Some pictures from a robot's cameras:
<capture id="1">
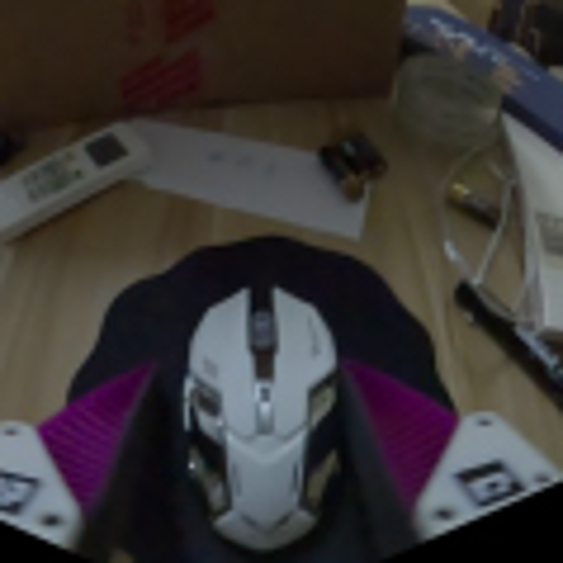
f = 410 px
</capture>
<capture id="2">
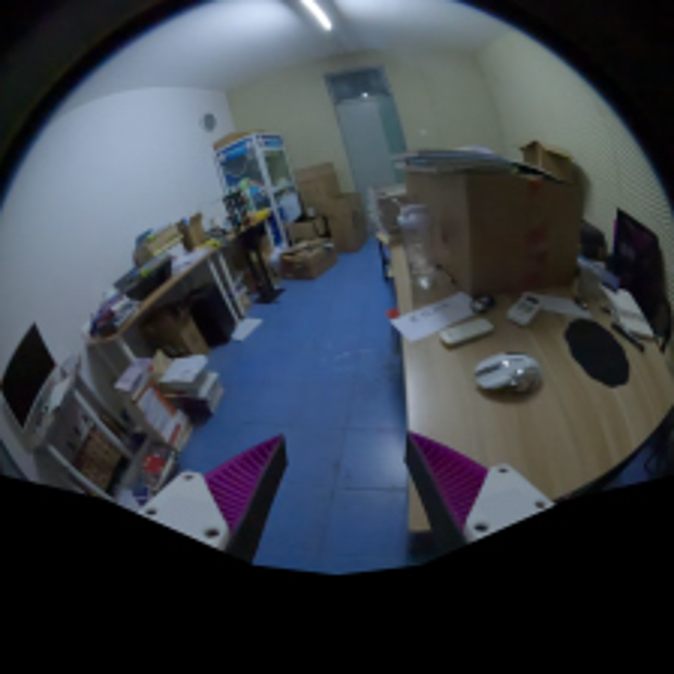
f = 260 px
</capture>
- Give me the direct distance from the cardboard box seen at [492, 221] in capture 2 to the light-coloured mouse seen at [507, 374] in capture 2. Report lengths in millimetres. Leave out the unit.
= 340
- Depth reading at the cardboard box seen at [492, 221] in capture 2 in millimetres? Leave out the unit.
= 463
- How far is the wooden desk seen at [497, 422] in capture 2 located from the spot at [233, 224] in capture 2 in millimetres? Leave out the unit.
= 2534
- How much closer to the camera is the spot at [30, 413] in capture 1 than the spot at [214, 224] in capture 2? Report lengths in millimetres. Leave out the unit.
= 2448
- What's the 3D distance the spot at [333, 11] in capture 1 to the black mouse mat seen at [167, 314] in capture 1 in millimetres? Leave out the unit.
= 267
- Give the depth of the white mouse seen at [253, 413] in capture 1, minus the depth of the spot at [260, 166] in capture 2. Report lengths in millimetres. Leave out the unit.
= -2426
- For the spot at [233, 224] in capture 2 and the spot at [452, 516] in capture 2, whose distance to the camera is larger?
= spot at [233, 224] in capture 2
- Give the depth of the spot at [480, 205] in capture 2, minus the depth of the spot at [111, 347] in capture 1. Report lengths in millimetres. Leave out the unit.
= 231
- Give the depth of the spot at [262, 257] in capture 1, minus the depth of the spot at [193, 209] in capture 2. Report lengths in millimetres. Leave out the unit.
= -2087
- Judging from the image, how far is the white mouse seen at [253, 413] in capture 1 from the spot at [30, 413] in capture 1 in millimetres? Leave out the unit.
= 125
